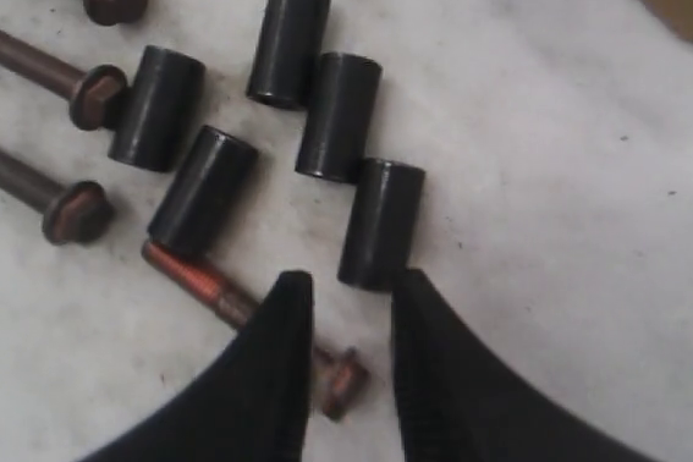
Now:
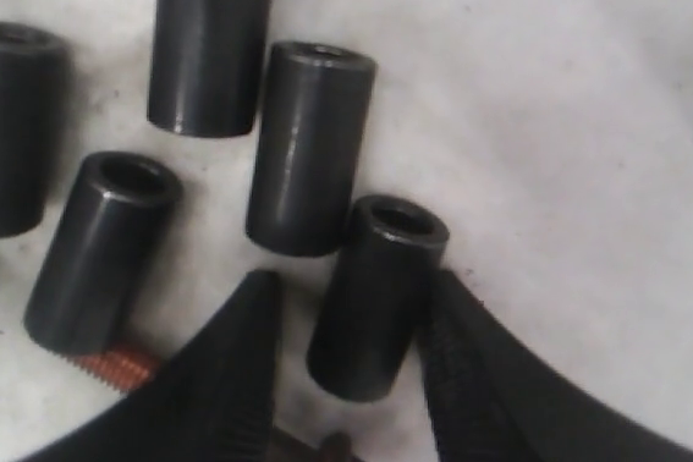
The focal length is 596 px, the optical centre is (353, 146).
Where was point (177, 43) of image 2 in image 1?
[268, 47]
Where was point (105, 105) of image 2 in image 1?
[220, 105]
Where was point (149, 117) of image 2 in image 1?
[248, 94]
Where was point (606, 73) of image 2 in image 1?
[529, 80]
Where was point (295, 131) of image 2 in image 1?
[330, 95]
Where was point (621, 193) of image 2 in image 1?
[551, 161]
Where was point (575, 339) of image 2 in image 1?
[533, 277]
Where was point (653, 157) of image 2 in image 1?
[569, 134]
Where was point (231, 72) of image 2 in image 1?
[296, 64]
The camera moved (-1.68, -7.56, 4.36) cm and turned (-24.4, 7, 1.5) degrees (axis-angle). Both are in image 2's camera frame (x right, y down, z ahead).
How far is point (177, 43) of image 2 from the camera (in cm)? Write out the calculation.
In image 1: (268, 47)
Lens distortion: small
With the camera's turn undone = (268, 47) rotated by (24.4, -7, -1.5) degrees = (160, -258)
Disparity in y = -258 - 43 = -301 px
Pixels from centre = -258 - 146 = -404 px
Depth = (focal length × move down - pixels from centre × move ahead) / disparity = (596 × (-7.56) - (-404) × 4.36) / (-301) = (-4505.76 - (-1761.44)) / (-301) = -2744.32 / (-301) = 9.1 cm
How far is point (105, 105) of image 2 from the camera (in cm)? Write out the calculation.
In image 1: (220, 105)
Lens distortion: small
With the camera's turn undone = (220, 105) rotated by (24.4, -7, -1.5) degrees = (111, -178)
Disparity in y = -178 - 105 = -283 px
Pixels from centre = -178 - 146 = -324 px
Depth = (focal length × move down - pixels from centre × move ahead) / disparity = (596 × (-7.56) - (-324) × 4.36) / (-283) = (-4505.76 - (-1412.64)) / (-283) = -3093.12 / (-283) = 10.9 cm
